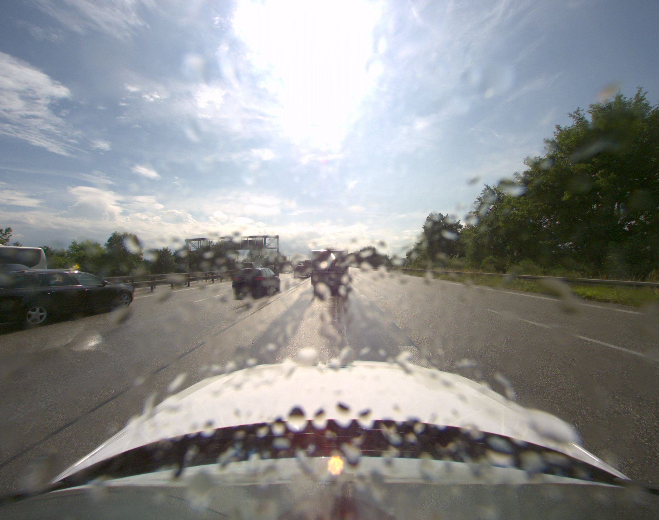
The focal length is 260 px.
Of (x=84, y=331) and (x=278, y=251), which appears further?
(x=278, y=251)

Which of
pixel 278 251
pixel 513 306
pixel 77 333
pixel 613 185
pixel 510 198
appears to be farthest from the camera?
pixel 278 251

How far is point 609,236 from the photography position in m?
13.7

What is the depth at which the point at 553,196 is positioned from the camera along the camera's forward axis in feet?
51.1

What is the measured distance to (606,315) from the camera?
7074 millimetres

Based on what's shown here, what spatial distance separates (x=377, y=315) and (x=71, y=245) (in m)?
65.7

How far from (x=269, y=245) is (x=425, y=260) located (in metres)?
32.8

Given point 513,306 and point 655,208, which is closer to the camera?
point 513,306

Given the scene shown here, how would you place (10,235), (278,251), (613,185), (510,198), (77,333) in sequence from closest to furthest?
(77,333)
(613,185)
(510,198)
(10,235)
(278,251)

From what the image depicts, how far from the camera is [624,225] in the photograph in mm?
13175

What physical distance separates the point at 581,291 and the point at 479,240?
15.7m

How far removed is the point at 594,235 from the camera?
1449 centimetres

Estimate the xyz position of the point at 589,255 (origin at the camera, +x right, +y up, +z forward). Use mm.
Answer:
(14556, 262, 14569)

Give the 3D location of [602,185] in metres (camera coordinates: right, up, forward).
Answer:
(12.51, 3.36, 11.93)

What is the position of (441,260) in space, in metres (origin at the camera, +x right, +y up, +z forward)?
(15.69, -0.07, 36.61)

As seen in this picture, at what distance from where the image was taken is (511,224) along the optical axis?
66.5ft

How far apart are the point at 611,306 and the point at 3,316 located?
16987mm

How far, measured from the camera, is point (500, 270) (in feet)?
68.4

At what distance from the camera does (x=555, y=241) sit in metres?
17.3

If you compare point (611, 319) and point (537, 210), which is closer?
point (611, 319)

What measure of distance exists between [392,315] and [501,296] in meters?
6.75

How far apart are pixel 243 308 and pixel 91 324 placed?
3.96m

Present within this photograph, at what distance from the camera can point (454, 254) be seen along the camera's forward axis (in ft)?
111
